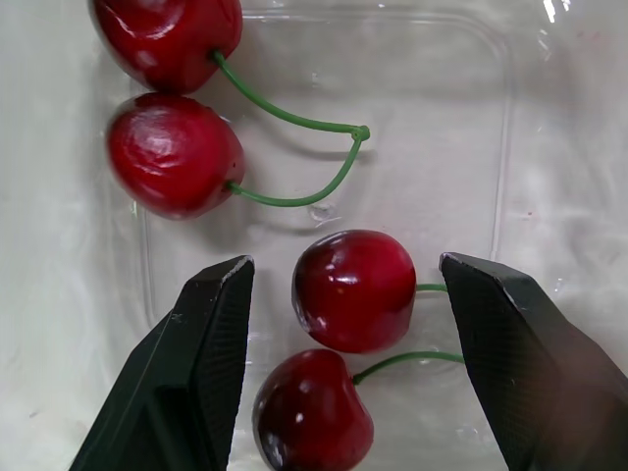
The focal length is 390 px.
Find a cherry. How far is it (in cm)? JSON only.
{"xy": [175, 154], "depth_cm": 8.4}
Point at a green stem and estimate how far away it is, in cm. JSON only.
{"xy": [444, 288], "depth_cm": 11.0}
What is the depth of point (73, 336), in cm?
11.3
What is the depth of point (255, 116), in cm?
10.3
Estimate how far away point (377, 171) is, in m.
0.106
